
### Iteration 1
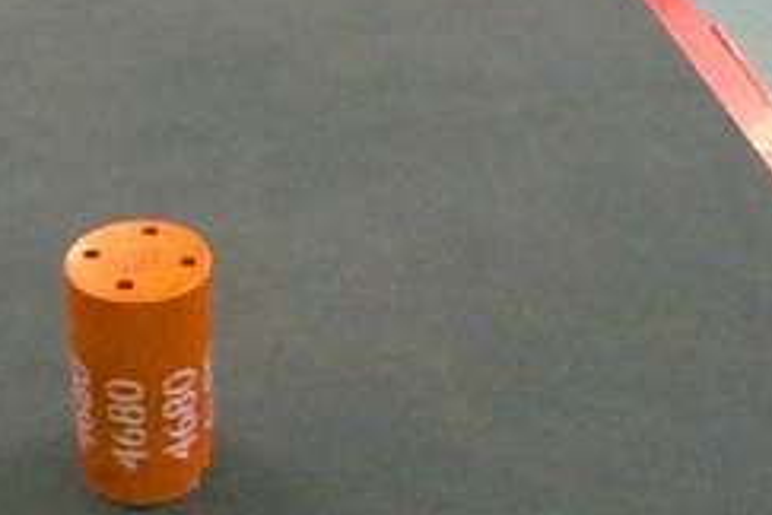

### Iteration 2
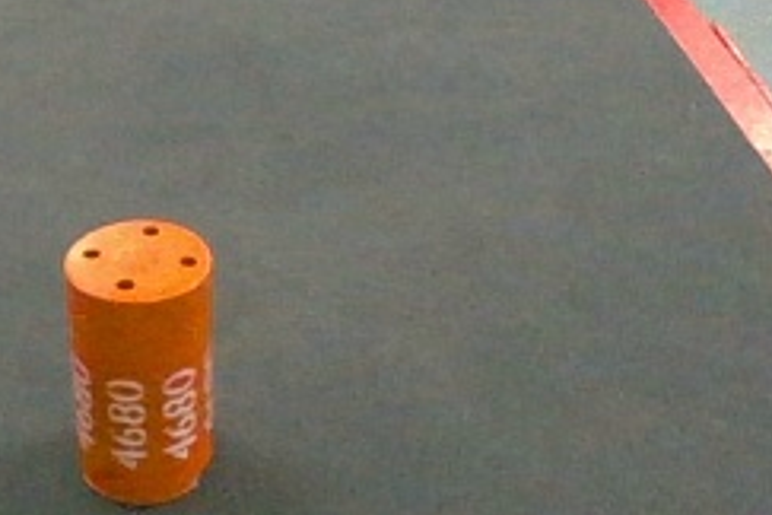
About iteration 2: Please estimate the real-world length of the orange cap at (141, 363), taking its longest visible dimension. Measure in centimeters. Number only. 9.1
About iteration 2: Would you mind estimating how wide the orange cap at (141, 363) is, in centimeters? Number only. 4.2
